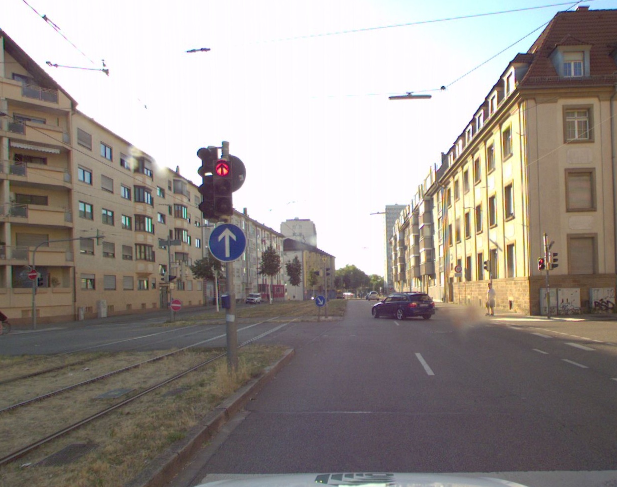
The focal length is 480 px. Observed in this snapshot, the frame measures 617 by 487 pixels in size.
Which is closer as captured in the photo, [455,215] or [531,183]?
[531,183]

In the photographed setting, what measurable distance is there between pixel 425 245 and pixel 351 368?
45398 mm

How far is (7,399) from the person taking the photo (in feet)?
24.1

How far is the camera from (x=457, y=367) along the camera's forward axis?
9.03m

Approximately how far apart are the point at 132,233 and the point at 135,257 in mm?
2317

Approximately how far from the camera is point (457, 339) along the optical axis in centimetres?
1376

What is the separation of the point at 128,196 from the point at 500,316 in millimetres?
36180

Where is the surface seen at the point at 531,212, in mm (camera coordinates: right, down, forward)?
(11713, -1605, 24378)

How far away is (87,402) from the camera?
267 inches

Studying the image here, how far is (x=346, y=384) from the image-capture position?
7.58m

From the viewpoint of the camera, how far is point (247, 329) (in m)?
19.6

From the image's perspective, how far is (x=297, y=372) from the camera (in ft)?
28.9

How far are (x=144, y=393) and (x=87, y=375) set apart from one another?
2971 millimetres

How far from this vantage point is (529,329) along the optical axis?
16.4 meters

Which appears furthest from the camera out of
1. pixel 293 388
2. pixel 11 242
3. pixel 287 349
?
pixel 11 242

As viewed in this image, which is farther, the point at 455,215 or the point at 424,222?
the point at 424,222

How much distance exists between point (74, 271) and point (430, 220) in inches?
1379

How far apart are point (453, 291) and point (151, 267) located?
29123 mm

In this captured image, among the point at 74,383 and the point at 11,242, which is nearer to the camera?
the point at 74,383

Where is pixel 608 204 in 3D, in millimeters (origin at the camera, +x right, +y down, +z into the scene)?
(15543, -1995, 23875)

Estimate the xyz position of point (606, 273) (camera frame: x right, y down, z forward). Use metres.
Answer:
(15.36, 1.52, 23.44)

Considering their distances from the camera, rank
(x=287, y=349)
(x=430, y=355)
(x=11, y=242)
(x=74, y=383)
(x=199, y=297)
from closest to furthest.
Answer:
(x=74, y=383) < (x=430, y=355) < (x=287, y=349) < (x=11, y=242) < (x=199, y=297)

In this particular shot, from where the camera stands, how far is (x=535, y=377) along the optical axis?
773cm
